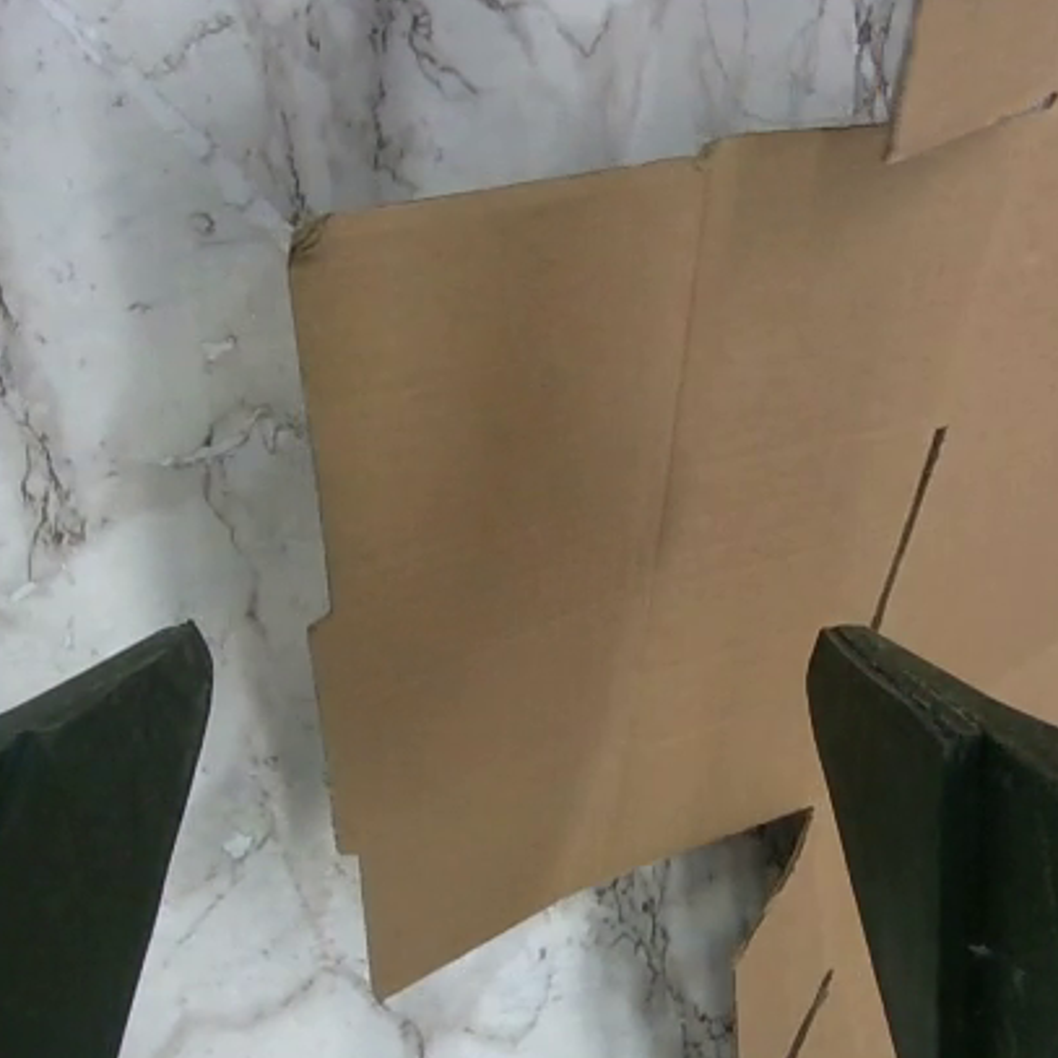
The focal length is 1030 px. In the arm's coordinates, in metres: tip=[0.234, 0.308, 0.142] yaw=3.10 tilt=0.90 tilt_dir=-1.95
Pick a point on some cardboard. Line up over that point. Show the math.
Cardboard: at (973, 383)
Where the gripper would land: (469, 626)
Offset right in the picture ≈ 0.101 m
Offset up in the picture ≈ 0.041 m
Picture right, in the arm's axes = (cos(yaw), sin(yaw)) = (cos(3.10), sin(3.10)) = (-0.999, 0.042)
Picture up, in the arm's axes = (-sin(yaw), cos(yaw)) = (-0.042, -0.999)
Move = offset right · picture right + offset up · picture up = 0.101 · (-0.999, 0.042) + 0.041 · (-0.042, -0.999) = (-0.103, -0.037) m
New position = tip + move = (0.234, 0.308) + (-0.103, -0.037) = (0.131, 0.271) m
Length of the move = √((-0.103)² + (-0.037)²) = 0.109 m
Lined up before moving (within 0.02 m)? 0.109 ≥ 0.02, so no
